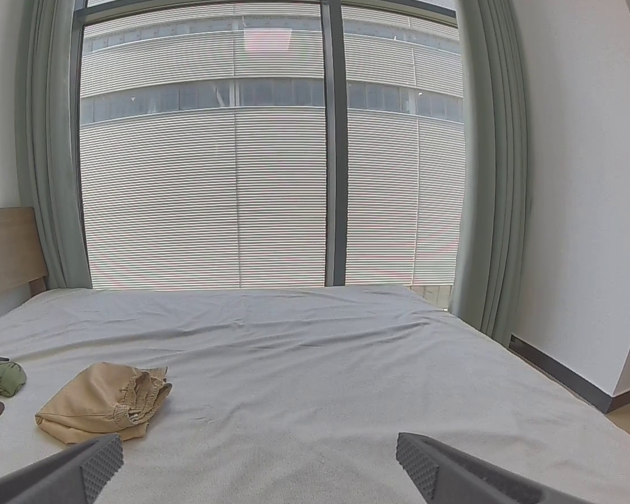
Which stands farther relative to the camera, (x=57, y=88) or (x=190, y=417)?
(x=57, y=88)

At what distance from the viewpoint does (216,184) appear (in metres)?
1.497

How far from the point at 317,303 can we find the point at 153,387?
0.808m

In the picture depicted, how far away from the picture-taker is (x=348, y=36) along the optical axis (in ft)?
4.823

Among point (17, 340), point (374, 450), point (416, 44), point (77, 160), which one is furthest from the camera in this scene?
point (416, 44)

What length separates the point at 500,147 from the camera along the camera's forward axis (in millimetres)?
1500

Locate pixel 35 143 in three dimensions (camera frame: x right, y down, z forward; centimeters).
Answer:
(-138.4, -61.5, 106.4)

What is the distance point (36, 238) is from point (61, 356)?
3.343ft

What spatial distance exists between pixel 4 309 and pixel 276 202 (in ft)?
4.911

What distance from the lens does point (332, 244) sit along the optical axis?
157.6 centimetres

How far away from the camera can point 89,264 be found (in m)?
1.330

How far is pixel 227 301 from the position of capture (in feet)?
3.995

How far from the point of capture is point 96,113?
1.308 m

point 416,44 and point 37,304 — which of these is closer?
point 37,304

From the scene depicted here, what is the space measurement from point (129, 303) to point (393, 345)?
108.1 cm

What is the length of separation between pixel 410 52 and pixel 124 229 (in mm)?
1885

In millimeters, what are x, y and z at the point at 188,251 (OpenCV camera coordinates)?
(-679, -15, 1502)

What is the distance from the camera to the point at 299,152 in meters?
1.574

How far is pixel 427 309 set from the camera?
3.967ft

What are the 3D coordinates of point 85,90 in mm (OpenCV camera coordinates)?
(-1252, -983, 1275)

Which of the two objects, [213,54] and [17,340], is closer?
[17,340]

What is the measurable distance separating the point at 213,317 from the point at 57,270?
103.4 cm

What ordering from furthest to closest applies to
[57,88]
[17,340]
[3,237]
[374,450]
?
[57,88]
[3,237]
[17,340]
[374,450]
